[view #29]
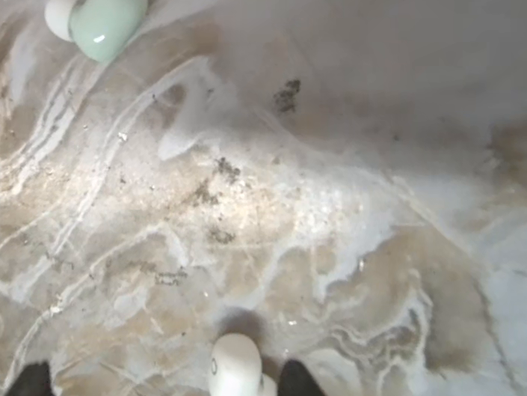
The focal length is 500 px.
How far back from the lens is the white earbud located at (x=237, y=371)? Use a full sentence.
The distance between the lens and the white earbud located at (x=237, y=371) is 15.7 cm.
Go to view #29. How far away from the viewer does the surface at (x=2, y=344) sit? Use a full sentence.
The surface at (x=2, y=344) lies at roughly 17.6 cm from the camera.
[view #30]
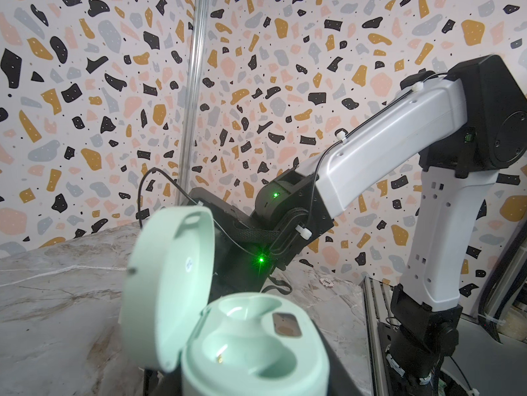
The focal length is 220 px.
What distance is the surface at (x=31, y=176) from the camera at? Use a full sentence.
The estimated depth of the surface at (x=31, y=176) from the camera is 45.7 cm.
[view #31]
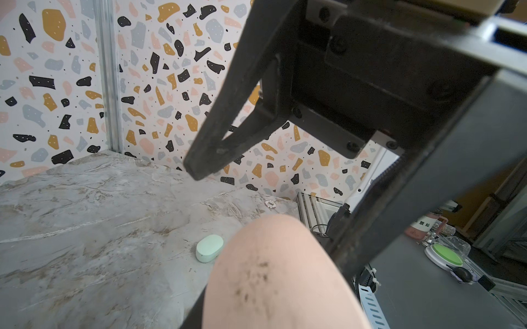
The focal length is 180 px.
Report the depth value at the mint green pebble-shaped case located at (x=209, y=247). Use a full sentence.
Looking through the camera, the mint green pebble-shaped case located at (x=209, y=247) is about 37.3 cm away.
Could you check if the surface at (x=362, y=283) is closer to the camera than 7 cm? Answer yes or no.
no
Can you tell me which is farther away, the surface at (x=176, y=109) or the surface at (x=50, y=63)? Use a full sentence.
Of the surface at (x=176, y=109) and the surface at (x=50, y=63), the more distant from the viewpoint is the surface at (x=176, y=109).
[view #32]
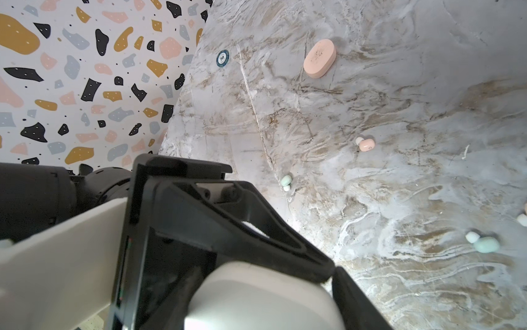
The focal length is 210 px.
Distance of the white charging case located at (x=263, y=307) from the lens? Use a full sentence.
The white charging case located at (x=263, y=307) lies at roughly 7.2 cm from the camera.
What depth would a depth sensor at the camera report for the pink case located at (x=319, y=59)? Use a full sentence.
The pink case located at (x=319, y=59) lies at roughly 34.3 cm from the camera.
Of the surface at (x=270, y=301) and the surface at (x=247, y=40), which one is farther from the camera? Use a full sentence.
Depth comparison of the surface at (x=247, y=40) and the surface at (x=270, y=301): the farther is the surface at (x=247, y=40).
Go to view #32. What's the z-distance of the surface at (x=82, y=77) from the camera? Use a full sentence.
From the look of it, the surface at (x=82, y=77) is 48.6 cm from the camera.
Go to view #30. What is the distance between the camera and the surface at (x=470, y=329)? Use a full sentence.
Measured from the camera, the surface at (x=470, y=329) is 57.1 cm away.
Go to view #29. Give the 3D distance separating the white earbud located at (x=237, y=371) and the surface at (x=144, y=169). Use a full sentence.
The Euclidean distance from the white earbud located at (x=237, y=371) to the surface at (x=144, y=169) measures 6.1 cm.
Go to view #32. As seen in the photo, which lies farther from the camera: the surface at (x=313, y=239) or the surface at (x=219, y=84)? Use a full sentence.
Checking the surface at (x=313, y=239) against the surface at (x=219, y=84), the farther from the camera turns out to be the surface at (x=219, y=84).
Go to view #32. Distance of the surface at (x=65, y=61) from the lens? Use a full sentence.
The distance between the lens and the surface at (x=65, y=61) is 45.5 cm.
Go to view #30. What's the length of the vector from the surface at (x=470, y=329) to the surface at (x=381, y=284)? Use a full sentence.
The distance from the surface at (x=470, y=329) to the surface at (x=381, y=284) is 21.2 cm.
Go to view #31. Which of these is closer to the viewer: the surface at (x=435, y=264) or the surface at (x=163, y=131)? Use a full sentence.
Of the surface at (x=435, y=264) and the surface at (x=163, y=131), nearest the camera position is the surface at (x=435, y=264).
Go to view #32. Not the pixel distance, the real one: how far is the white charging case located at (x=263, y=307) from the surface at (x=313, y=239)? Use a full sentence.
Between the white charging case located at (x=263, y=307) and the surface at (x=313, y=239), the distance is 29.7 cm.
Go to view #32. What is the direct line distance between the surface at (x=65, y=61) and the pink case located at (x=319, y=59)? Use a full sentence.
As the crow flies, the surface at (x=65, y=61) to the pink case located at (x=319, y=59) is 54.3 cm.
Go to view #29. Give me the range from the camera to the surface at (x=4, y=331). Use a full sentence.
The camera sees the surface at (x=4, y=331) at a depth of 17.3 cm.
